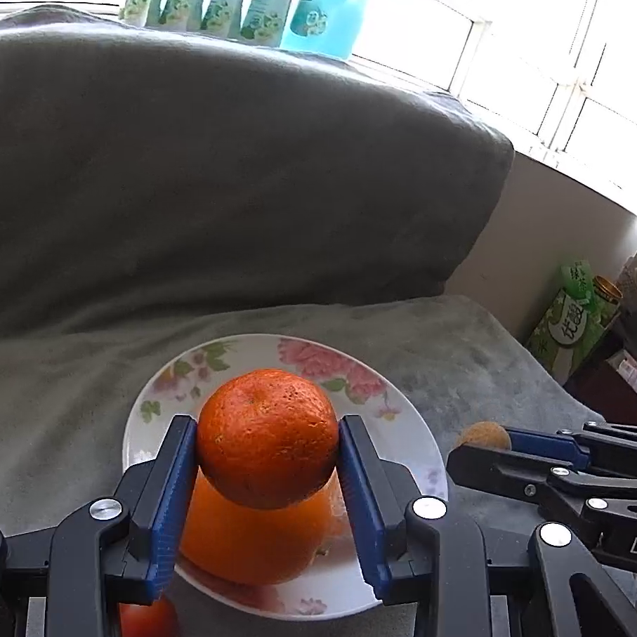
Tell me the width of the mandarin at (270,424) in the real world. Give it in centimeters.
approx. 3.7cm
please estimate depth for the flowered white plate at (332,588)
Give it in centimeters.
approx. 16.8cm
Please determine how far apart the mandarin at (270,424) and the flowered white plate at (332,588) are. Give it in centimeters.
approx. 12.1cm
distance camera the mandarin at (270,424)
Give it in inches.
approx. 4.1in
